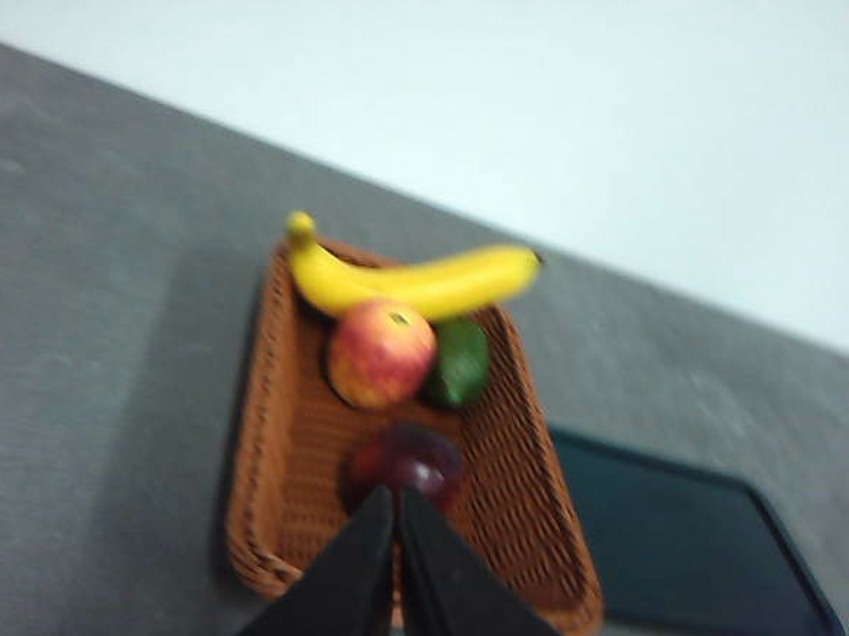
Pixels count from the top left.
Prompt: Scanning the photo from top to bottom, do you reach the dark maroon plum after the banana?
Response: Yes.

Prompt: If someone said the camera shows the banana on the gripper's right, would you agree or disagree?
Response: Agree.

